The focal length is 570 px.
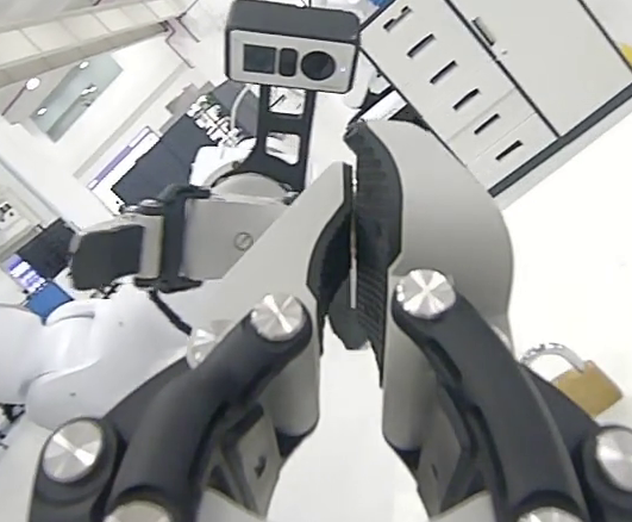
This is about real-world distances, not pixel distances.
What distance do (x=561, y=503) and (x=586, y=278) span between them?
0.444 metres

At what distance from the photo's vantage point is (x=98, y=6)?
219.09 inches

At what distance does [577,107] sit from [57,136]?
199.51 inches

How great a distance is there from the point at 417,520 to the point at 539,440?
415mm

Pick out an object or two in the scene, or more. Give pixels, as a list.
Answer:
- silver shackle [575, 359]

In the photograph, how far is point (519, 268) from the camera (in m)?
0.554

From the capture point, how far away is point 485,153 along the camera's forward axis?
2.116 meters

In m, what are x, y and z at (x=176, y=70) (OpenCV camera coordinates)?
(-1.357, -1.877, 5.483)

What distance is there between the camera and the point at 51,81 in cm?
542.2

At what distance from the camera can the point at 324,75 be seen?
27.5cm

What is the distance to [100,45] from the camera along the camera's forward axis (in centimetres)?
545.1

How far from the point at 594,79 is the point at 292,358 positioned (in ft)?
7.251

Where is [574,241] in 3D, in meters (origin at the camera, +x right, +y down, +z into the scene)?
(0.236, -0.018, 0.514)

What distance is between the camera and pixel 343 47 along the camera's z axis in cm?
26.3

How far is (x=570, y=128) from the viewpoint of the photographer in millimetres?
2035
